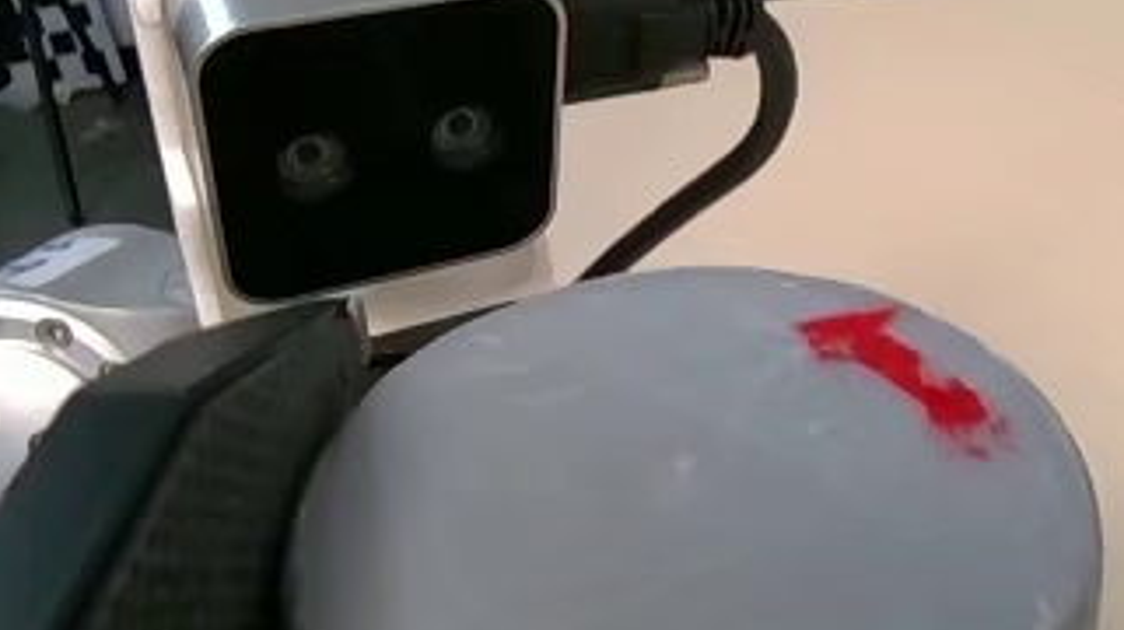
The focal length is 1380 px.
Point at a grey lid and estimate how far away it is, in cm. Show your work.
Pixel: (695, 586)
Edges: (292, 598), (1097, 598)
Apparent size = 1097 - 292 = 805 px
True size: about 4.6 cm
Depth = focal length * true size / apparent size = 1380 * 4.6 / 805 = 7.9 cm
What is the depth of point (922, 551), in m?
0.080
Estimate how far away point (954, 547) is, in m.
0.080
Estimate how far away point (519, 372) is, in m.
0.091
